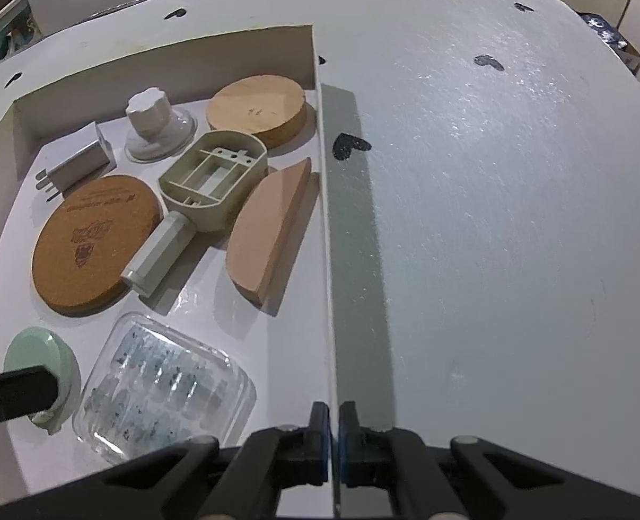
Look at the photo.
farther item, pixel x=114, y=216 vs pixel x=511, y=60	Pixel x=511, y=60.
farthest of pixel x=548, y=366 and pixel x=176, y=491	Pixel x=548, y=366.
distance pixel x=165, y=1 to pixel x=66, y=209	37.0 cm.
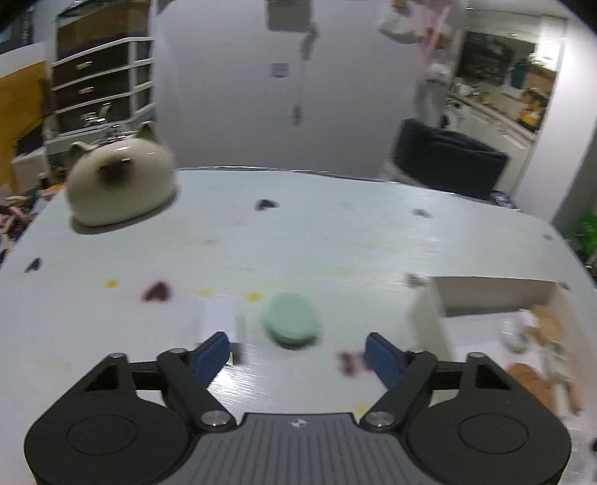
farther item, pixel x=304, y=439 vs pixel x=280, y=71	Pixel x=280, y=71.
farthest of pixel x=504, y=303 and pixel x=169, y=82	Pixel x=169, y=82.
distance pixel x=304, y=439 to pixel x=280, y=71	104.9 cm.
